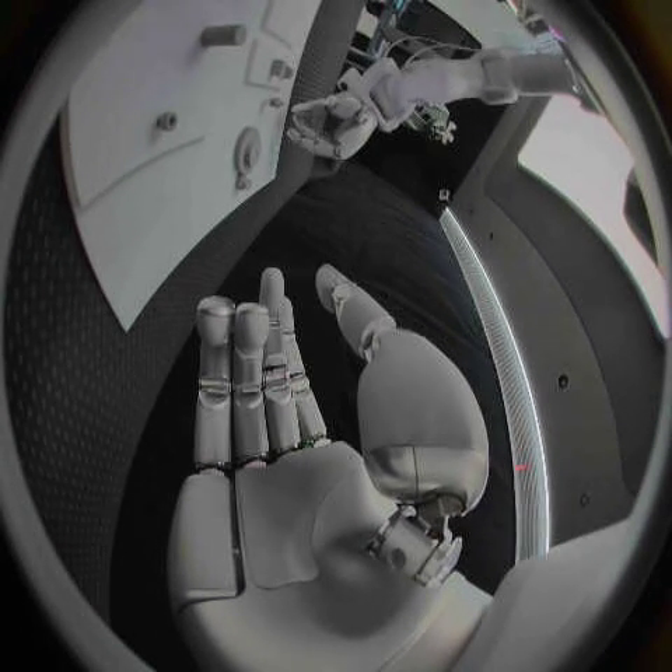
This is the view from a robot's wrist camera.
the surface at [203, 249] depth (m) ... 0.23
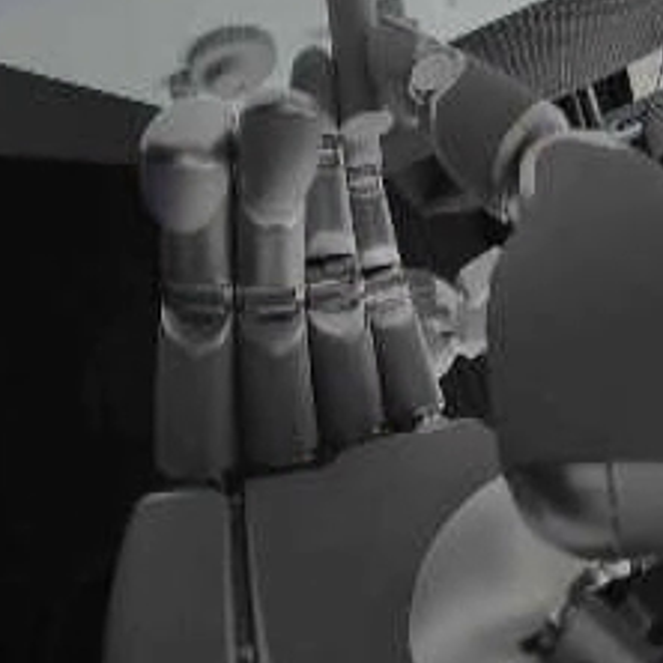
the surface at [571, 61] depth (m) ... 0.41
